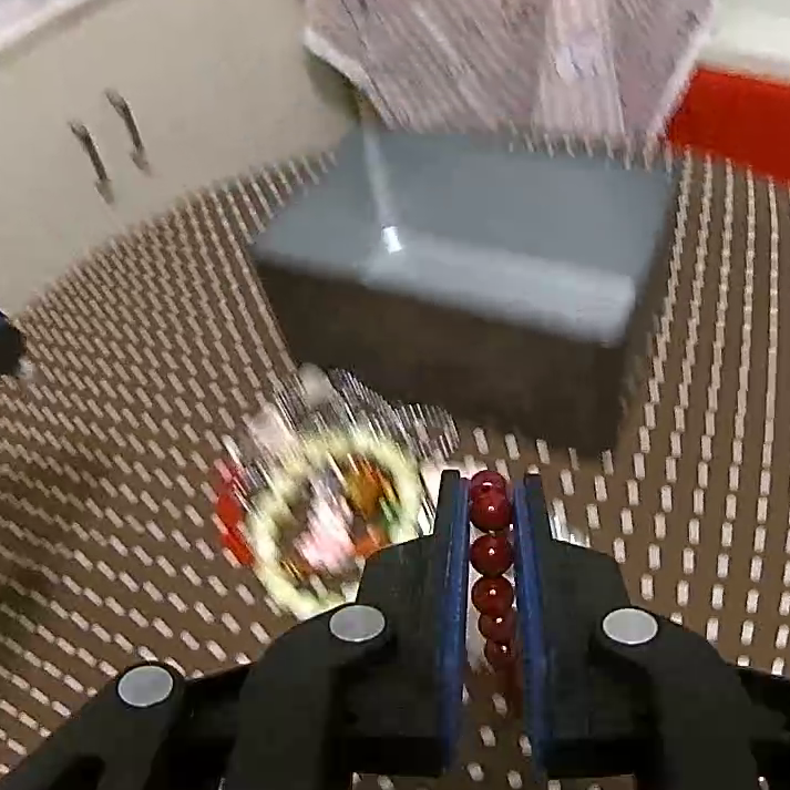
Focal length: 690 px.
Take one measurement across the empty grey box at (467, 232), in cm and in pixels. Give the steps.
Physical span ~ 11.3 cm
Opposite edges: (418, 402), (496, 135)
Apparent span = sqrt((496 - 418)**2 + (402 - 135)**2) = 278 px
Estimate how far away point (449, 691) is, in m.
0.07
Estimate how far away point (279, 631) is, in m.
0.20
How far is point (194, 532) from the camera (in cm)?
23.3
